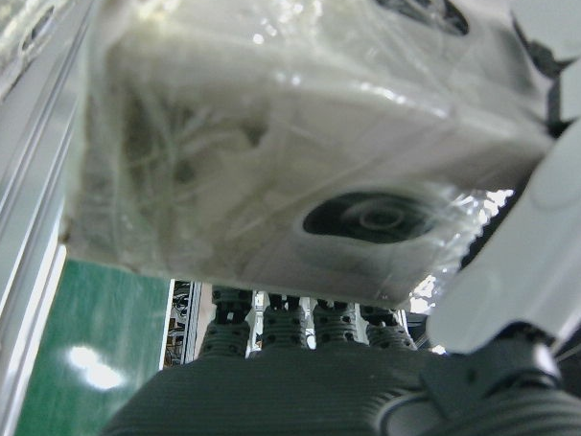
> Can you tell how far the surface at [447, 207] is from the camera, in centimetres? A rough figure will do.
15 centimetres.
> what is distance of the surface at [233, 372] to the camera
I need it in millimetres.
125 millimetres, roughly.
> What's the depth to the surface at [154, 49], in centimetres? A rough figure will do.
Maybe 10 centimetres.
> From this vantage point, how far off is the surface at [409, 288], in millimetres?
I'd estimate 186 millimetres.
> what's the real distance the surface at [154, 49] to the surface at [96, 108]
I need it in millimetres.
I get 82 millimetres.
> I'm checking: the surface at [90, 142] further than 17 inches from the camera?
no
